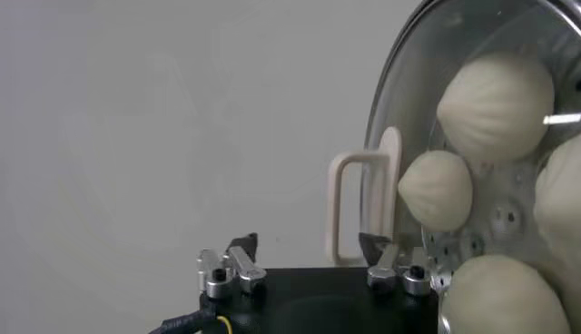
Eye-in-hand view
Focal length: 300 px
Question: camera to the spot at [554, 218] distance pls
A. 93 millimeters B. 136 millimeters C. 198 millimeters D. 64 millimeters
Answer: B

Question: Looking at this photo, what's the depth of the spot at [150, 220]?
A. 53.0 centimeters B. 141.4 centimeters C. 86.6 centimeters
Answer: A

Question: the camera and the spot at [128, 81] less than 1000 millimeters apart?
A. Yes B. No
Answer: A

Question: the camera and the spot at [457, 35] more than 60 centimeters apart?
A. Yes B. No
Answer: B

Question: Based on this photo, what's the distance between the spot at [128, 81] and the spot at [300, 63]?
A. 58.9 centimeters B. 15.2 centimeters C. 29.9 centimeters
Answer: C

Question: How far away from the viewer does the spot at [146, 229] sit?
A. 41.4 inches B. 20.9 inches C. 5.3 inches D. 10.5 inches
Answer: B

